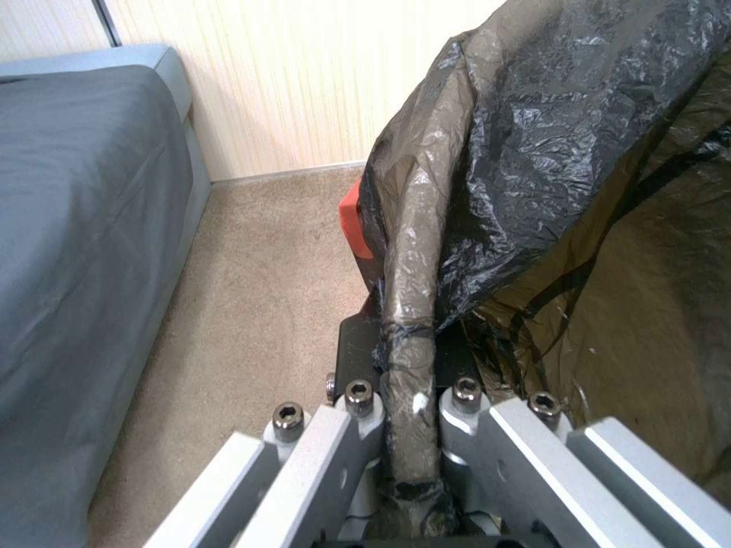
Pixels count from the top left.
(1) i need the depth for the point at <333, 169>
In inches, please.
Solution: Depth: 39.7 inches.
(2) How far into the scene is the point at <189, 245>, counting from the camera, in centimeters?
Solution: Looks like 86.9 centimeters.
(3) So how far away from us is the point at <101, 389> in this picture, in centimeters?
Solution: Close to 51.0 centimeters.
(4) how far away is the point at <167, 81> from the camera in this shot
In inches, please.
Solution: That's 30.3 inches.
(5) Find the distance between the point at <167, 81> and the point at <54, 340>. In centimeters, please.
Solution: Around 48.9 centimeters.
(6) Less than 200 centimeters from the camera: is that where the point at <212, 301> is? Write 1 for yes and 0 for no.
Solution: 1
